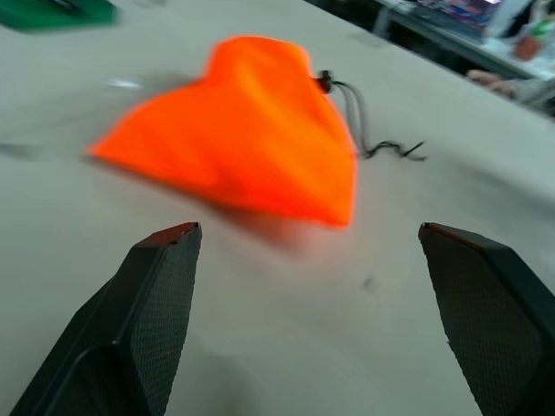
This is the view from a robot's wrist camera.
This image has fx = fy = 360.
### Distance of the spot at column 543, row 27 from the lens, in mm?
1239

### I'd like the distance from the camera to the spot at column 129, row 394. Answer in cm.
6.2

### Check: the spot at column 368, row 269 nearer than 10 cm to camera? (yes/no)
No.

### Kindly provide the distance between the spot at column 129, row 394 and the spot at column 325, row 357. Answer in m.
0.087

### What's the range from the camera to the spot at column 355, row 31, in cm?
57.9

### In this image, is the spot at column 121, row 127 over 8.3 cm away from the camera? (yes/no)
Yes.

